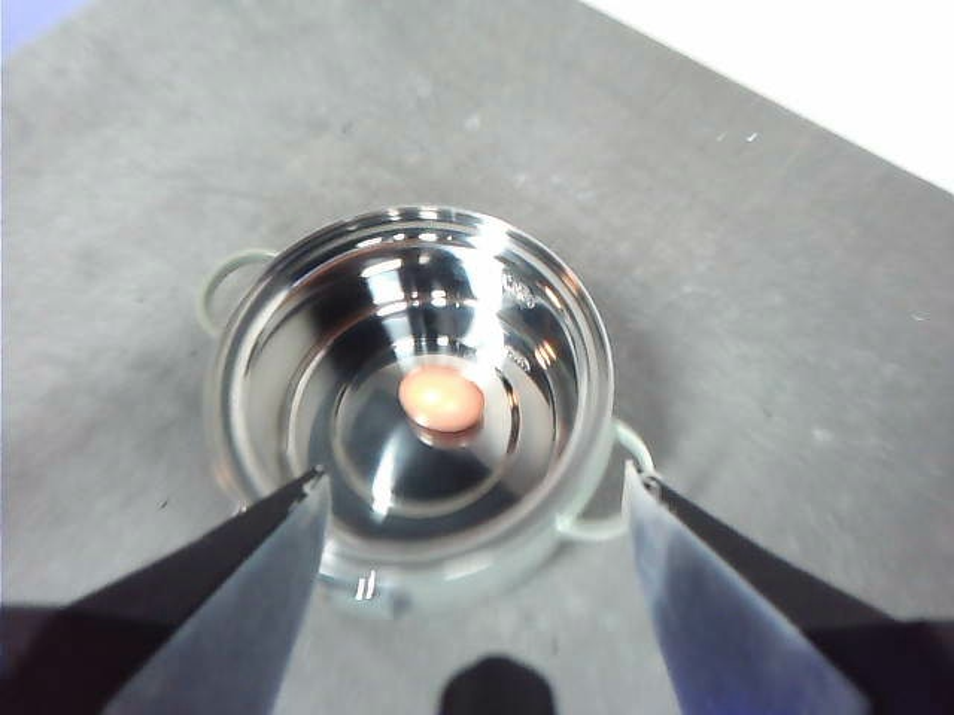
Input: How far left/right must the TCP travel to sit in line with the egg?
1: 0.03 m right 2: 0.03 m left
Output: 2
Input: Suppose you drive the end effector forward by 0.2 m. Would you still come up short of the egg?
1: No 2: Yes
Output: 2
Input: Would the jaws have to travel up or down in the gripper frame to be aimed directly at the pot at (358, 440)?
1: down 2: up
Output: 1
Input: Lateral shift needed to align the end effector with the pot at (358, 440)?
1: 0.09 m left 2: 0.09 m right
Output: 1
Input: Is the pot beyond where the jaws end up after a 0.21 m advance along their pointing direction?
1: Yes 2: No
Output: 1
